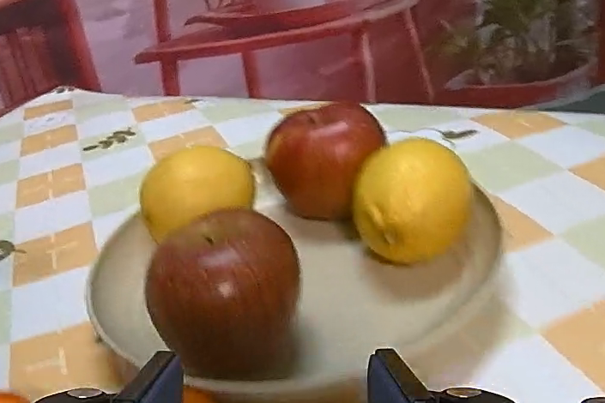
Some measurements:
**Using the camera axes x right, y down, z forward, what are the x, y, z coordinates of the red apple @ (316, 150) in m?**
(0.020, -0.032, 0.318)

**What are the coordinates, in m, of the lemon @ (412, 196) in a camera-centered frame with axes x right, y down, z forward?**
(0.058, -0.008, 0.271)

